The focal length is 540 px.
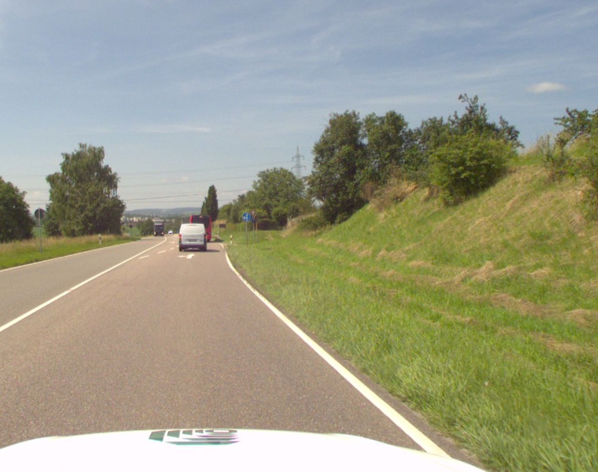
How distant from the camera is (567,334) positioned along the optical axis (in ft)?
27.0

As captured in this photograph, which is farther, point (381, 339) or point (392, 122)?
point (392, 122)

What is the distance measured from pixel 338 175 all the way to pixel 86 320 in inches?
1777

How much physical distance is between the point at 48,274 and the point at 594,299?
596 inches

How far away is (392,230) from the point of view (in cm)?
2149

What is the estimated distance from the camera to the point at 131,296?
11773 mm

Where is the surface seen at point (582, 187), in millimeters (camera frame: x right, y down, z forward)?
(6106, -1096, 13787)

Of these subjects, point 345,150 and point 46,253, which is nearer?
point 46,253

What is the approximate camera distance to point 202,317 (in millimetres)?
9101

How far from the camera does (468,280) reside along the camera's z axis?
12.5 meters

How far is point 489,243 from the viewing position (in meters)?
14.0

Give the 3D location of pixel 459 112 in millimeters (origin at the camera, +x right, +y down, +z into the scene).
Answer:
(13607, -10991, 52352)

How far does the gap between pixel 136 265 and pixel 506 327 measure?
1612 centimetres

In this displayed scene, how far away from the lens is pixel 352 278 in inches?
673

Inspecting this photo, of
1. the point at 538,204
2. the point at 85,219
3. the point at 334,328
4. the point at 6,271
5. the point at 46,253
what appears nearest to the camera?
the point at 334,328

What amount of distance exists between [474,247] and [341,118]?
40475 millimetres

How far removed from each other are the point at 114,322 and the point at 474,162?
13664 millimetres

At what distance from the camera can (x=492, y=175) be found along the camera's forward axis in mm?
19127

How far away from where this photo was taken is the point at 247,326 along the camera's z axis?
8423 mm

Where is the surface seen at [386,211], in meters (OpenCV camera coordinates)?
(3.57, -1.11, 25.54)

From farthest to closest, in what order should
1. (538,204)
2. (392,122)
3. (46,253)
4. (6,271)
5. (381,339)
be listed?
(392,122), (46,253), (6,271), (538,204), (381,339)

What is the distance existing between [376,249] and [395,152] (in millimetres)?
33421

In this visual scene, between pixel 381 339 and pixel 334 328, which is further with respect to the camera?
pixel 334 328
